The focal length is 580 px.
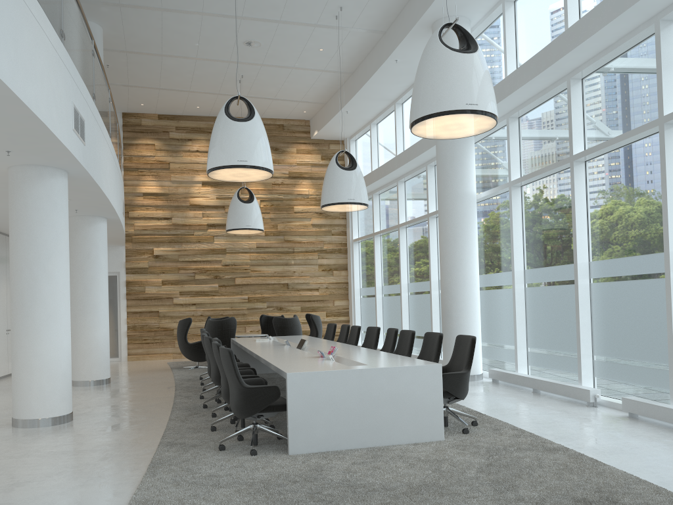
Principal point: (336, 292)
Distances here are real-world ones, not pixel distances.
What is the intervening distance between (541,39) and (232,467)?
746 cm

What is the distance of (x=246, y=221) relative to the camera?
516 inches

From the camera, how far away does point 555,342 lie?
8.40m

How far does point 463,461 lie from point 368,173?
12114mm

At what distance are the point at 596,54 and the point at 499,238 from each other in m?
3.43

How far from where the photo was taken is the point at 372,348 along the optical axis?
29.6 feet

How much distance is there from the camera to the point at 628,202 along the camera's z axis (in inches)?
270

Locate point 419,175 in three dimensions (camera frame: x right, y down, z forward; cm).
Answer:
(186, -263, 1302)

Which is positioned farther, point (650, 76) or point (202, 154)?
point (202, 154)

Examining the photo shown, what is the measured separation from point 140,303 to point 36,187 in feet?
29.9

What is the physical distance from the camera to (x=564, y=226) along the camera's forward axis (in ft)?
26.6

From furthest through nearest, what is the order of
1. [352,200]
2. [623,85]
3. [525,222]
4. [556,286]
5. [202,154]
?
[202,154]
[352,200]
[525,222]
[556,286]
[623,85]

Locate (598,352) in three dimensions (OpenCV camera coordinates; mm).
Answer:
(3361, 759, 7479)

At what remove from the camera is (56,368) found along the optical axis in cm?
698

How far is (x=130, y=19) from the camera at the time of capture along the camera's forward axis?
10.7 metres

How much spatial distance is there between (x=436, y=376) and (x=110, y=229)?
9258 mm

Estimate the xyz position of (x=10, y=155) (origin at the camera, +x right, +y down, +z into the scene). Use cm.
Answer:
(-362, -153, 648)

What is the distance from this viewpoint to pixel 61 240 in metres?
7.10

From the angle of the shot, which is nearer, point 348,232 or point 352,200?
point 352,200

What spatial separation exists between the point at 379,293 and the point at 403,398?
985 centimetres

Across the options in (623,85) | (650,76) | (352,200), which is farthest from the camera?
(352,200)

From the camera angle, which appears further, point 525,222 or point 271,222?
point 271,222

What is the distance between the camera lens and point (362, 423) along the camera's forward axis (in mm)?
5355
